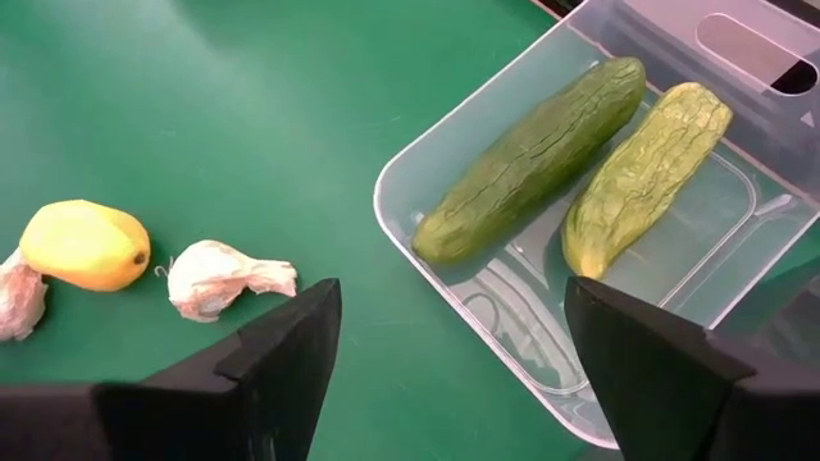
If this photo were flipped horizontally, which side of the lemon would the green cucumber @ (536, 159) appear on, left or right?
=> left
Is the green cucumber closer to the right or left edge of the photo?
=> right
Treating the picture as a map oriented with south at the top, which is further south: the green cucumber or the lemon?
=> the green cucumber
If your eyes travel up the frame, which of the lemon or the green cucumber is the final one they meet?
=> the green cucumber
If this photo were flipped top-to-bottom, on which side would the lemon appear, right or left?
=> left
